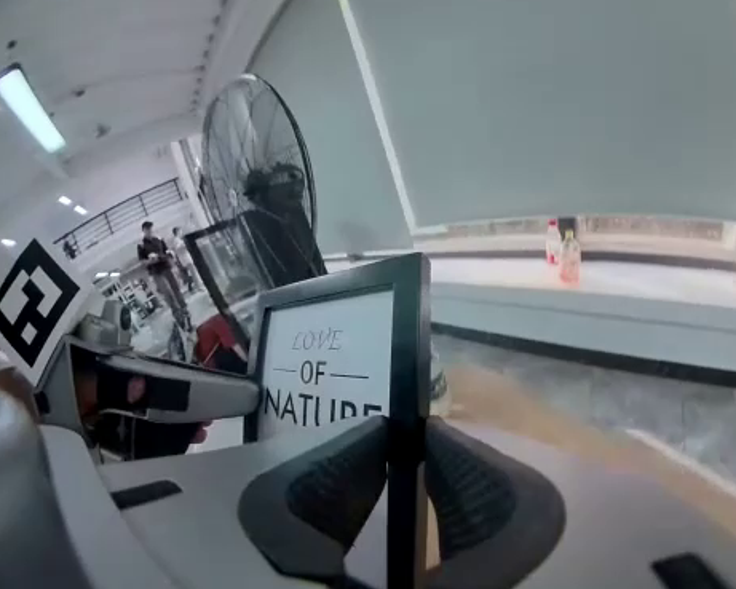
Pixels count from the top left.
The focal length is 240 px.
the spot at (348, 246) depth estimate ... 2321 millimetres
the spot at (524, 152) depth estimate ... 923 millimetres
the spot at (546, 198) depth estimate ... 942 millimetres
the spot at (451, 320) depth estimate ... 1440 millimetres
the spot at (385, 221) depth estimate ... 1832 millimetres
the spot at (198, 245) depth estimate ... 1204 millimetres
